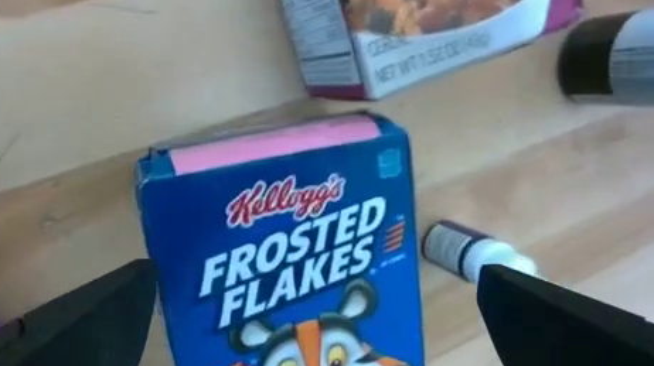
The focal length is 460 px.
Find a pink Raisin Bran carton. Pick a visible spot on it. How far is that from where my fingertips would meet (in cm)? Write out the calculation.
Where the fingertips would meet: pixel (319, 281), depth ≈ 11.0 cm
Pink Raisin Bran carton: pixel (404, 10), depth ≈ 11.4 cm
Ahead = object depth - fingertip depth = 11.4 - 11.0 = 0.4 cm
Right of the fingertips ≈ 2.2 cm
Down from the fingertips ≈ -6.7 cm
Total distance = √(ahead² + right² + down²) = √(0.4² + 2.2² + (-6.7)²) = 7.1 cm
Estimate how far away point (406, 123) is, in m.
0.171
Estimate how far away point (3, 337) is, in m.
0.068
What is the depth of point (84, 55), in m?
0.132
